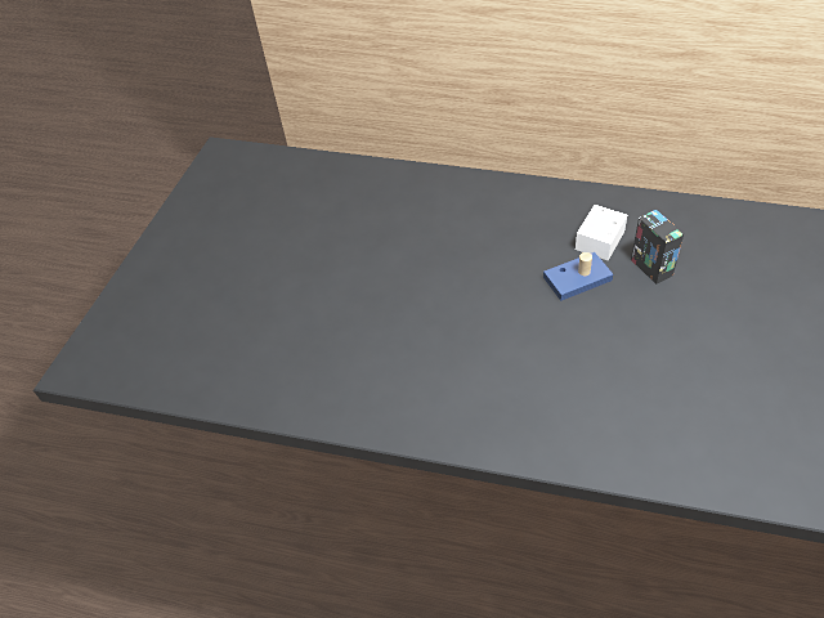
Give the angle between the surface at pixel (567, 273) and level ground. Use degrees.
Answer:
3°
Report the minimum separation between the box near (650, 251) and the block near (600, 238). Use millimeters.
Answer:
30 millimeters
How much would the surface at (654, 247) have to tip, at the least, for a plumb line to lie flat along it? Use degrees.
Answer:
0°
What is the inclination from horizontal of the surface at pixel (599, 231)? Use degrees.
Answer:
0°
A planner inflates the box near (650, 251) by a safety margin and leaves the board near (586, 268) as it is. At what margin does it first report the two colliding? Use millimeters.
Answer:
47 millimeters
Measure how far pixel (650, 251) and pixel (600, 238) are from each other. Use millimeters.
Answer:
79 millimeters
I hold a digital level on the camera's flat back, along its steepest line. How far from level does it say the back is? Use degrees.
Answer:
41°
